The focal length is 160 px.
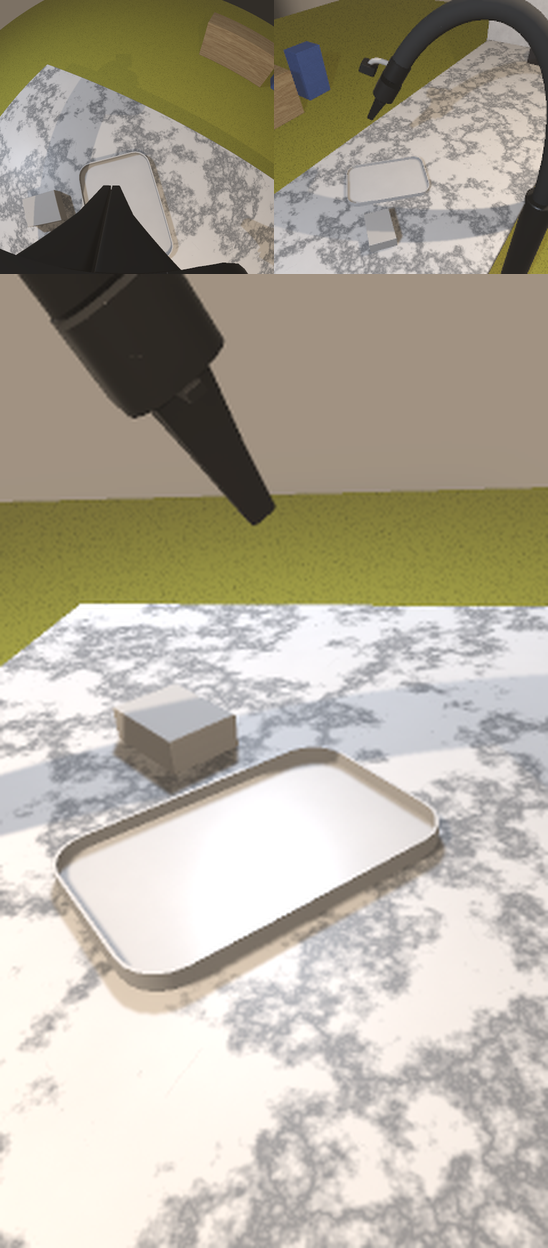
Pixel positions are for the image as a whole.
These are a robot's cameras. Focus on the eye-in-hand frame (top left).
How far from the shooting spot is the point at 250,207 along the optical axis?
33.3 cm

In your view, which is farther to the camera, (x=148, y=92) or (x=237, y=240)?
(x=148, y=92)

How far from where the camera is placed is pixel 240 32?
1.091 meters

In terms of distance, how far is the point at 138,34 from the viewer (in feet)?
5.397

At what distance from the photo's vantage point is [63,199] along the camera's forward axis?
350mm

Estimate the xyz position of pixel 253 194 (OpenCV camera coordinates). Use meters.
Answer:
(0.322, 0.154, 0.347)

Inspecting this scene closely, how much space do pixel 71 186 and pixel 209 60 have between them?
1715 mm

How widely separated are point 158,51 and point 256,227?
1.632 meters

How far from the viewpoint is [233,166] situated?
380mm

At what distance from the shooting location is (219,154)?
395mm

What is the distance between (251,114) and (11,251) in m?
1.744

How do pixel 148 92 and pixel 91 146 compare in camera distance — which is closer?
pixel 91 146

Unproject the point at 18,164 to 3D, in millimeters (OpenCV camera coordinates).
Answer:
(-346, 81, 383)

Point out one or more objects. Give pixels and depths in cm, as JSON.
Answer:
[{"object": "box", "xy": [44, 208], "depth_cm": 30.6}, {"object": "tray", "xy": [134, 189], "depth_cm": 36.0}]

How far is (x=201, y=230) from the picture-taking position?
0.320 m

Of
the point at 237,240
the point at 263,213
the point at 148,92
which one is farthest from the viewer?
the point at 148,92

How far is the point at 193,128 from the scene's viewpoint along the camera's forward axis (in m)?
1.145

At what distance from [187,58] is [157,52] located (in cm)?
31.3
